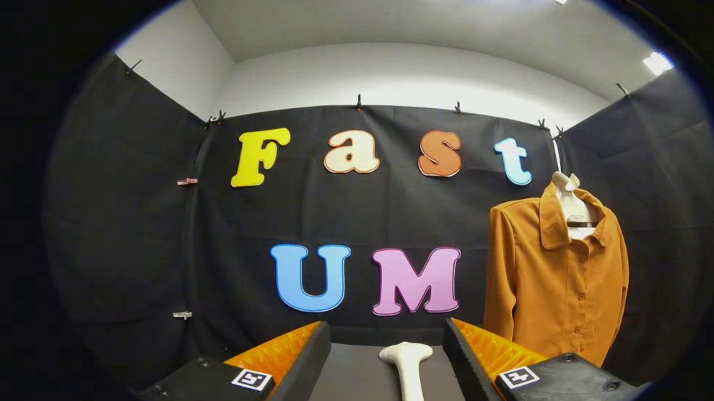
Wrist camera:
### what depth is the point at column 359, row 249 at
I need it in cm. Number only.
92.8

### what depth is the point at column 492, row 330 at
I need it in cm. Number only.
35.5

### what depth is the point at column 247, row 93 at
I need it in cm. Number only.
122.0

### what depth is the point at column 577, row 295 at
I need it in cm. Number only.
29.6

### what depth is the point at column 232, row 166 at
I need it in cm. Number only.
103.2

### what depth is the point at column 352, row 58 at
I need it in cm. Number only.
127.2

